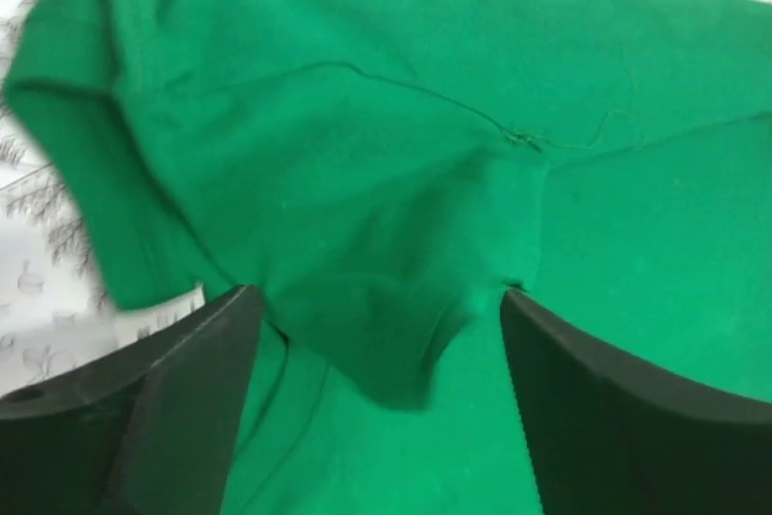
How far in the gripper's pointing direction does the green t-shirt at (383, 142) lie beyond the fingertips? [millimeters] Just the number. 84
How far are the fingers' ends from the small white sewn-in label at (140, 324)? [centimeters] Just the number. 7.8
